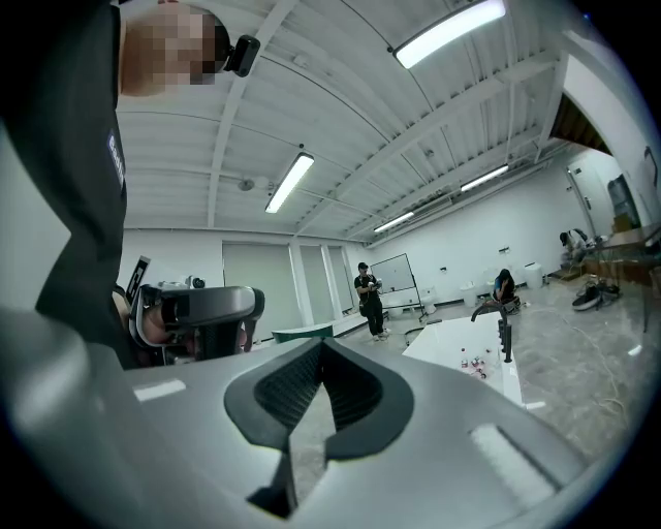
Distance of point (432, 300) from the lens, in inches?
151.6 in, roughly.
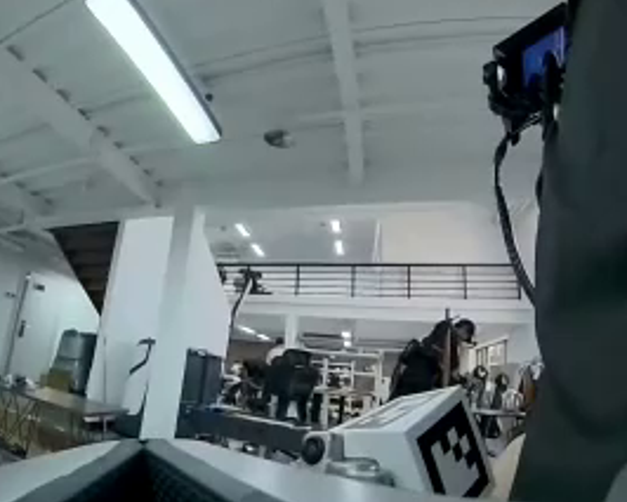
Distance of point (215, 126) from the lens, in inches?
83.8 in, roughly.
